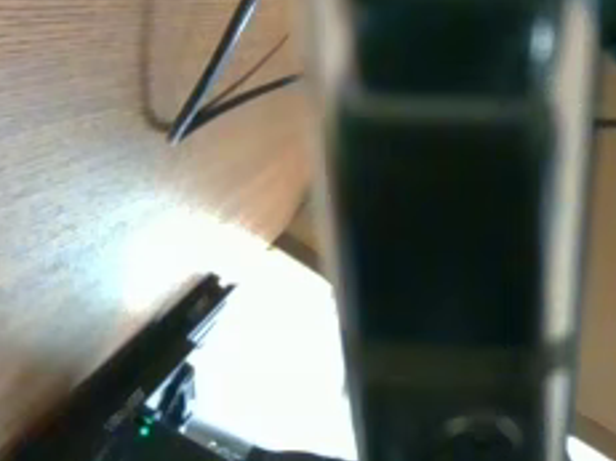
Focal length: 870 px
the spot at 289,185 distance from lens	798 mm
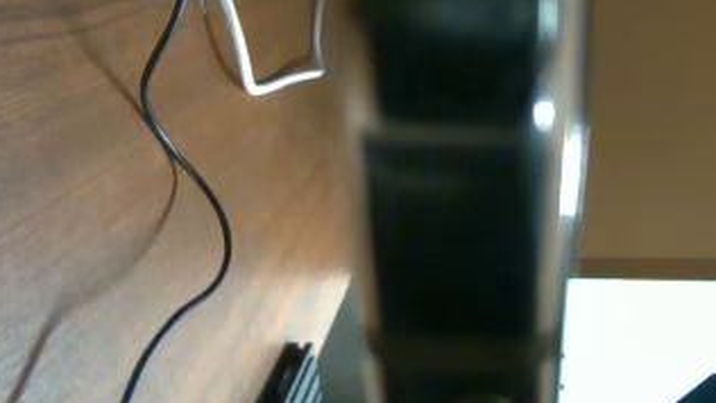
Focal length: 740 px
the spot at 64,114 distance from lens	384 mm
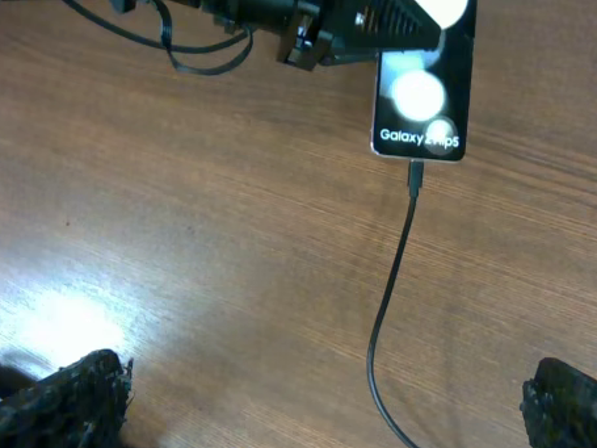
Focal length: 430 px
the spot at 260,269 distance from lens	370 mm
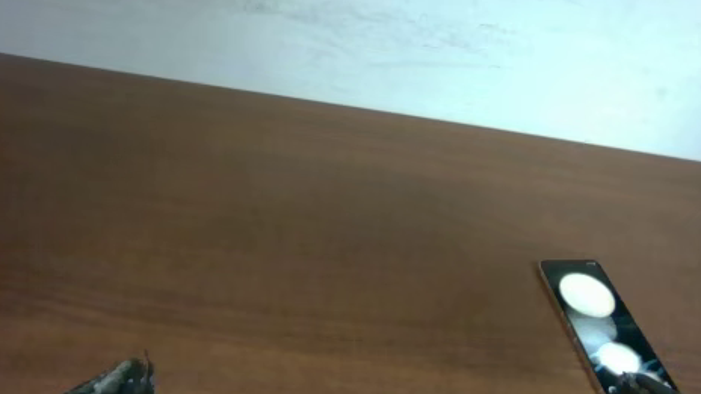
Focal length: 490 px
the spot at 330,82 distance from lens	708 mm
